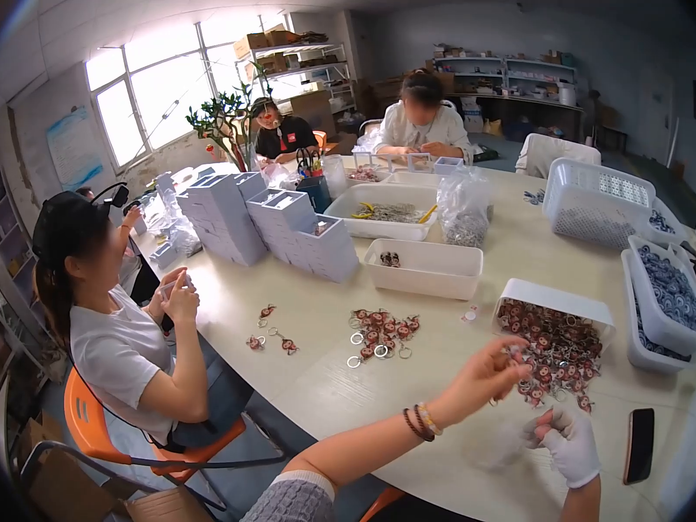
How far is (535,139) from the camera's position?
1.025 meters

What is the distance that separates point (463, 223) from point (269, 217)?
0.494 m

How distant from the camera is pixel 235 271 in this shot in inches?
31.66

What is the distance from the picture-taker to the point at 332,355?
50.2cm

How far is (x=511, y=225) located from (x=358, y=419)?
2.123 feet

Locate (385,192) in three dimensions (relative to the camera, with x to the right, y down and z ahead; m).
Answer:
(0.126, -0.230, 0.875)

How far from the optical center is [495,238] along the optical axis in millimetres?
641

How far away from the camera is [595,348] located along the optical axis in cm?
31.8

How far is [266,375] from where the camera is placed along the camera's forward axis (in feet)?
1.611

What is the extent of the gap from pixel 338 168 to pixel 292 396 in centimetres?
70.9

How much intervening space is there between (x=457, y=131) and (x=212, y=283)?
4.057 feet

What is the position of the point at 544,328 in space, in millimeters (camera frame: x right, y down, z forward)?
(371, 130, 399)

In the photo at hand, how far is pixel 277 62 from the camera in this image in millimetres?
2601

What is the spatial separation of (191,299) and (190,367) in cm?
17.9

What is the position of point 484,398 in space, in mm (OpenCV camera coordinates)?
(155, 158, 248)

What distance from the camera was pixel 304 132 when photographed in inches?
68.60

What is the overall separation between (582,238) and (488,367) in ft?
2.104

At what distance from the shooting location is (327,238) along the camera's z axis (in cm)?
59.6
